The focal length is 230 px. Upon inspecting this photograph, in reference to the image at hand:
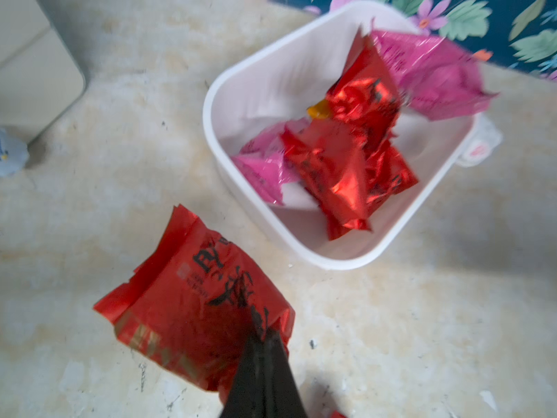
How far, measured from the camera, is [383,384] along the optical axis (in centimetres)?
20.5

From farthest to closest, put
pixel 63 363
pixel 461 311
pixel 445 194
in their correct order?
pixel 445 194, pixel 461 311, pixel 63 363

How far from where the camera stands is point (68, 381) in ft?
0.494

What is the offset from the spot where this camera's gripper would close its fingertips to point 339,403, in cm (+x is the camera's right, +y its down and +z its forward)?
(5.4, 9.7, 9.6)

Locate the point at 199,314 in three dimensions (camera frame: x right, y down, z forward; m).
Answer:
(-0.030, 0.037, 0.086)

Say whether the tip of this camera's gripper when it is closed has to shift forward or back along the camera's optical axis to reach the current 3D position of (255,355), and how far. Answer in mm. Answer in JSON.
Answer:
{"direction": "back", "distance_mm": 19}

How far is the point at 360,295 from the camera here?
22.2 centimetres

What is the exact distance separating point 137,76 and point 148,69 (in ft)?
0.041

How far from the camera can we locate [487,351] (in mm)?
241

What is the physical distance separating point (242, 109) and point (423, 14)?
0.318 m

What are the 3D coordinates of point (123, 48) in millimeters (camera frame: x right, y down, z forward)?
(-158, -152, 230)

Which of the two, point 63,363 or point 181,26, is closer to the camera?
point 63,363

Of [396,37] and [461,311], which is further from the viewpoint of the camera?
[461,311]

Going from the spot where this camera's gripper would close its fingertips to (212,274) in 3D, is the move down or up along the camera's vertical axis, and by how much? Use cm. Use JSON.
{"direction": "up", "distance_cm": 2.6}

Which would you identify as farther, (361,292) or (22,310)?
(361,292)

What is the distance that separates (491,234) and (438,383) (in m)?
0.175

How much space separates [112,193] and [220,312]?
164 mm

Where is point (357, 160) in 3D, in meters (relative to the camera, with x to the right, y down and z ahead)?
(0.052, -0.031, 0.159)

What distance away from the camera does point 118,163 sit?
0.198 metres

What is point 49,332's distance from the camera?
15.5 centimetres

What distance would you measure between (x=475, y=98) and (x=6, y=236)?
0.378m

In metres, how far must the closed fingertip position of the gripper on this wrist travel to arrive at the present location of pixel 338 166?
0.108

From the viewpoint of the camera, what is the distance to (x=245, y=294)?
91 millimetres

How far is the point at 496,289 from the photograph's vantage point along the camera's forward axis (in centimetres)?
26.5

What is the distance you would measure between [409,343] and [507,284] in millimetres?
147

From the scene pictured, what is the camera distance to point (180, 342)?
83mm

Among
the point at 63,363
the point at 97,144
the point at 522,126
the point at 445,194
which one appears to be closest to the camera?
the point at 63,363
